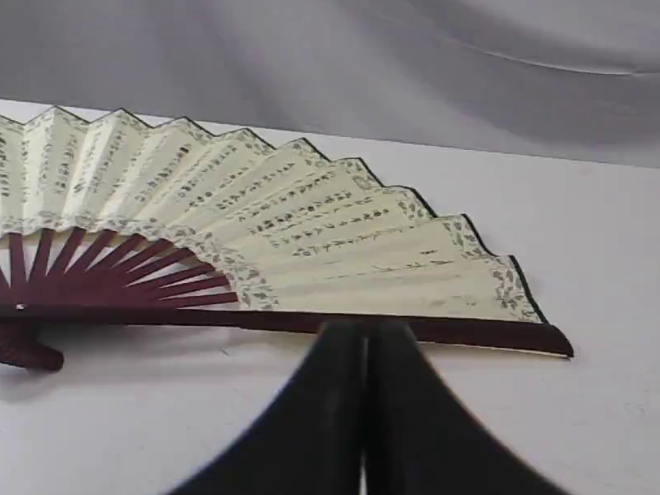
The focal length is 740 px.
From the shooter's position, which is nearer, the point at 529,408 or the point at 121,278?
the point at 529,408

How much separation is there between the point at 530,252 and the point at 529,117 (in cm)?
87.5

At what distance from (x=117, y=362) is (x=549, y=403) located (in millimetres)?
232

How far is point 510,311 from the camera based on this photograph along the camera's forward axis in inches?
18.56

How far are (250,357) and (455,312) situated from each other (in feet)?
0.434

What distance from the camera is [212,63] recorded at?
52.82 inches

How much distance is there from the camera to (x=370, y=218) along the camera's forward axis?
0.549 meters

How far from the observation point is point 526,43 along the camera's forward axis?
1271mm

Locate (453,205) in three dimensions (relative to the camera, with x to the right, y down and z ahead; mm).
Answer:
(97, -33, 580)

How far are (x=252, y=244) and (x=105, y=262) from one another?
96 mm

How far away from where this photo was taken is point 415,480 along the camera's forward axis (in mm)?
72

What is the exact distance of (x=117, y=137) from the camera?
1.990 feet

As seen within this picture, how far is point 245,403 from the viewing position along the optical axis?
38.9 centimetres

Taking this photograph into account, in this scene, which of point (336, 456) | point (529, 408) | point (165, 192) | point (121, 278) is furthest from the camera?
point (165, 192)

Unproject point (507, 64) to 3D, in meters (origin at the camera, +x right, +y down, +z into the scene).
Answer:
(0.317, -0.327, 1.295)

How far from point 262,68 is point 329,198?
0.835 m

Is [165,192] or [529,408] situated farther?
[165,192]

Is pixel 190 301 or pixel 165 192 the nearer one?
pixel 190 301

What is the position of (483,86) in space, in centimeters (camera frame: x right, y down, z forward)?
(27.8, -29.1, 132.2)

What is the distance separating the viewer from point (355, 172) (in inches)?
23.66

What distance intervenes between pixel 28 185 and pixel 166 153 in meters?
0.105

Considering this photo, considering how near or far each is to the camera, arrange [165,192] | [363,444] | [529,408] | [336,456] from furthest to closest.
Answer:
[165,192]
[529,408]
[363,444]
[336,456]

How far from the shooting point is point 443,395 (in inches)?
3.61
